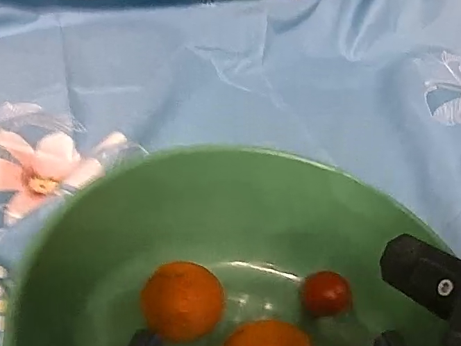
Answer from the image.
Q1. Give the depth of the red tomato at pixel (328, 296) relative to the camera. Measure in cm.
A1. 22.2 cm

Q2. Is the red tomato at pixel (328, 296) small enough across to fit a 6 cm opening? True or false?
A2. true

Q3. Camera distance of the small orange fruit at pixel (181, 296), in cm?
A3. 19.5 cm

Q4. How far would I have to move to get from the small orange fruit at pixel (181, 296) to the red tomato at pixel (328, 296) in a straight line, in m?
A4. 0.077 m

